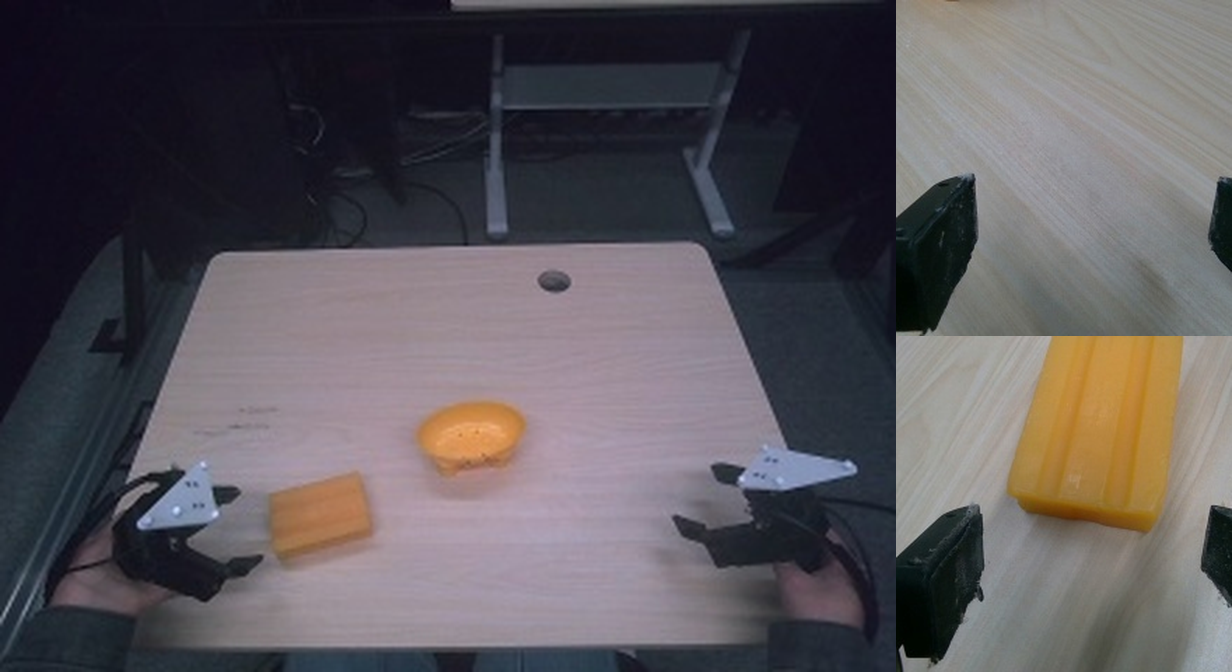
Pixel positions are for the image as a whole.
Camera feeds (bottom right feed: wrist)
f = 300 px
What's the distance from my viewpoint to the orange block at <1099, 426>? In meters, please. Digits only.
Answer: 0.140
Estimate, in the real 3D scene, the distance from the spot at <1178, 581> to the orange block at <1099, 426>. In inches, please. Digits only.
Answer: 3.2
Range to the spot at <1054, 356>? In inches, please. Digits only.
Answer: 6.2
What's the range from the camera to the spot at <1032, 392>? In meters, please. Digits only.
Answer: 0.194
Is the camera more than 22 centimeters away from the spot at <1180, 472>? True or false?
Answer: False
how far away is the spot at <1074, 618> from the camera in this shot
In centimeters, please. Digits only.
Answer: 14.5
